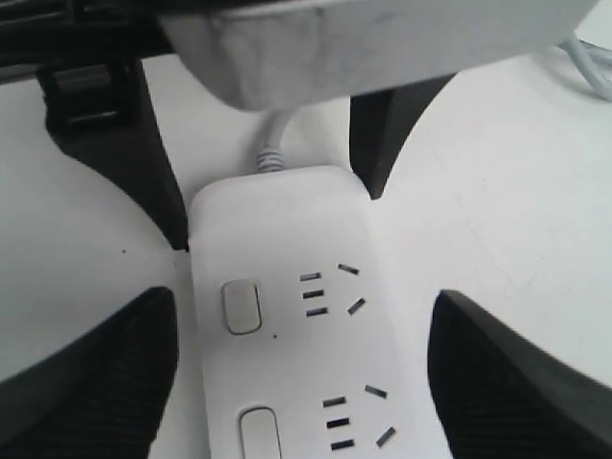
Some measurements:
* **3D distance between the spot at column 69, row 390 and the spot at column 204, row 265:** 115 mm.
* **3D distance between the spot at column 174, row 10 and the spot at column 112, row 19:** 78 mm.
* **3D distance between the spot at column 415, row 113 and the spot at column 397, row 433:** 104 mm.
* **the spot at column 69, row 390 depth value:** 73 mm.
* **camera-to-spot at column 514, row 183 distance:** 243 mm.
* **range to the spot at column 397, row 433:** 174 mm.
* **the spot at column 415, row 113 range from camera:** 173 mm.
